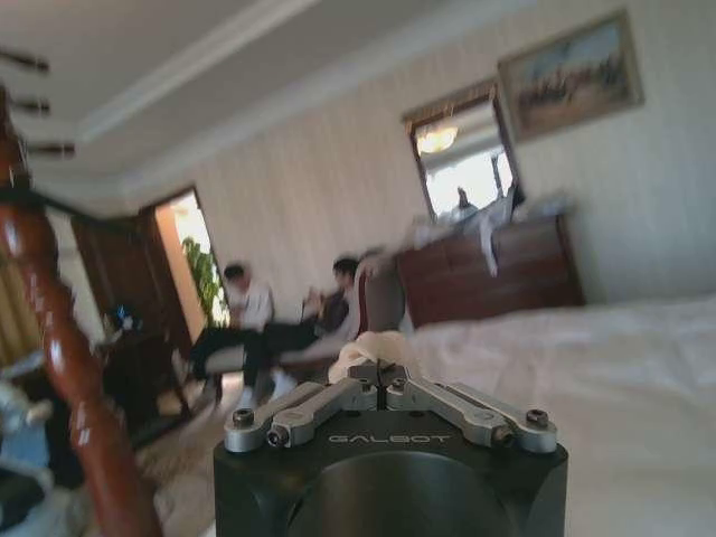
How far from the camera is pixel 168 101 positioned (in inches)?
132.49

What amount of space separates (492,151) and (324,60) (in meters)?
1.50

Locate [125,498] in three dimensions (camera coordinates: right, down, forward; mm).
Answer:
(-409, 408, 782)

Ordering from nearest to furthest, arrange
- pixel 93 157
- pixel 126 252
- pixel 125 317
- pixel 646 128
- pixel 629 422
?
pixel 629 422 < pixel 646 128 < pixel 125 317 < pixel 93 157 < pixel 126 252

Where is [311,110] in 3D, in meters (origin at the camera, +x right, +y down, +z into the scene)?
(-0.360, -1.402, 3.792)

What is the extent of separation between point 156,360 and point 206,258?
181.4 centimetres

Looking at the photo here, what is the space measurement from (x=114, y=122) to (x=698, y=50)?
406.8cm

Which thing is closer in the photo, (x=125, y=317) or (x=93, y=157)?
(x=125, y=317)

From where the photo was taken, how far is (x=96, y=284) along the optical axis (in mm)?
4397

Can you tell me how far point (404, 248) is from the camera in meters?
3.17

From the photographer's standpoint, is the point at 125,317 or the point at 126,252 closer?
the point at 125,317

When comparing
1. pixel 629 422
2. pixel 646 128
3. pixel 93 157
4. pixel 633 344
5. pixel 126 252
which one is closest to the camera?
pixel 629 422

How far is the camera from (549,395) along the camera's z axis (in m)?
0.89

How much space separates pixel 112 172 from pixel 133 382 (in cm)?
257.0

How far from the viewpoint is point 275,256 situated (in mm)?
4245

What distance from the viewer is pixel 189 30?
275.6 cm

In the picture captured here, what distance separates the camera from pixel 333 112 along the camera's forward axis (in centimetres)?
370.4

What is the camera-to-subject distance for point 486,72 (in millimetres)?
3130

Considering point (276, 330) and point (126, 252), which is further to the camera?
point (126, 252)

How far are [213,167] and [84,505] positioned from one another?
3085 mm

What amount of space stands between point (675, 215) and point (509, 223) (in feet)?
3.45

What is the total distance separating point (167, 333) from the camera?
3560 millimetres

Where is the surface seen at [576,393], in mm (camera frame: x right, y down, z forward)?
(442, 241, 863)
